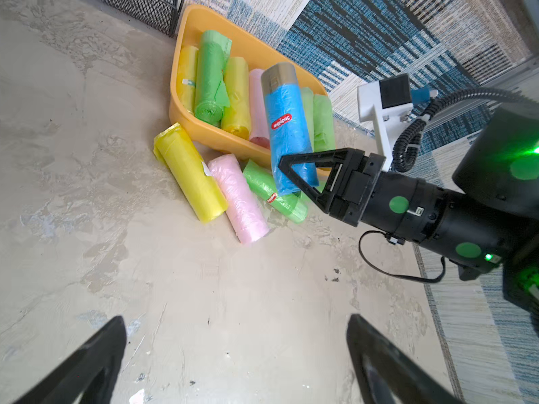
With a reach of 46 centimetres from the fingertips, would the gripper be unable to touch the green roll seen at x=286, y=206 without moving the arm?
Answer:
No
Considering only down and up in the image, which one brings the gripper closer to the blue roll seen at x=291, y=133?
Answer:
Up
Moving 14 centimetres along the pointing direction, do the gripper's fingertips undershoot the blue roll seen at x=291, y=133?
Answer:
Yes
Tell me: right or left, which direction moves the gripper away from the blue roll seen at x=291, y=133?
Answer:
Left
